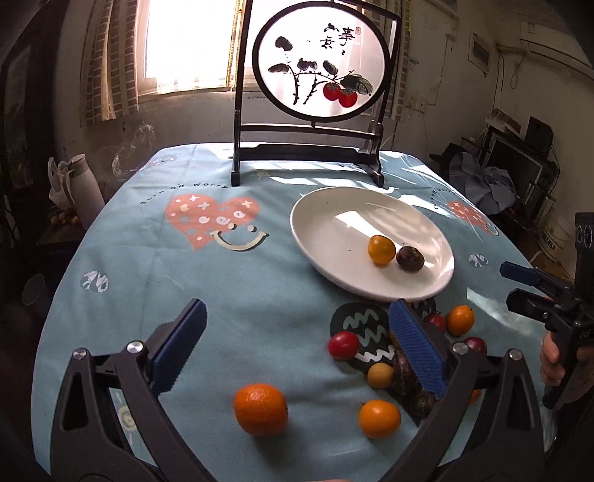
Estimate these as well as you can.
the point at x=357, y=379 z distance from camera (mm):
179
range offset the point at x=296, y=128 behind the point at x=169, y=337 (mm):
394
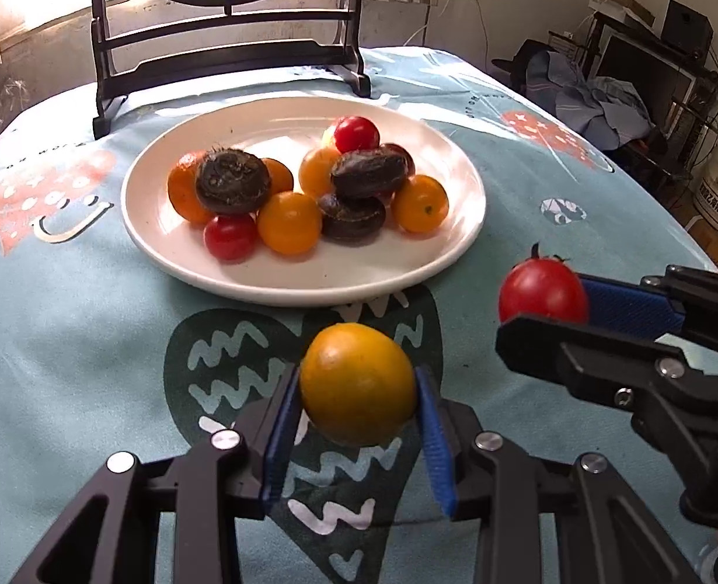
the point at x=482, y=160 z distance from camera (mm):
314
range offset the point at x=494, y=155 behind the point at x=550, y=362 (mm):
238
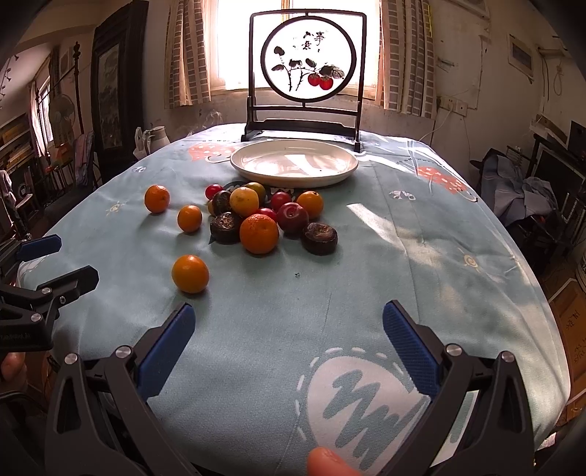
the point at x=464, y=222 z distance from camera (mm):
300
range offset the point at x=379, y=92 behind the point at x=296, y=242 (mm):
639
